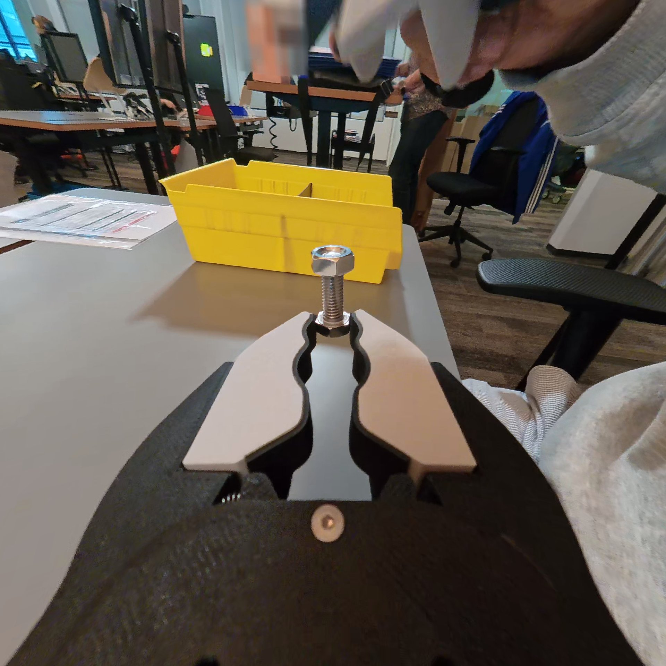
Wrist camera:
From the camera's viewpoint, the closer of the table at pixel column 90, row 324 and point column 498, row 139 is the table at pixel column 90, row 324.
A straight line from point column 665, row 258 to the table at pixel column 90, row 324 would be 3346 mm long.
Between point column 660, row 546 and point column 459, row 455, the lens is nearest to point column 459, row 455.
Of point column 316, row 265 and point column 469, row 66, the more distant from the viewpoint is point column 469, row 66.
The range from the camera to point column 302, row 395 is 81 mm.
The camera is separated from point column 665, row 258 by 2106 mm.
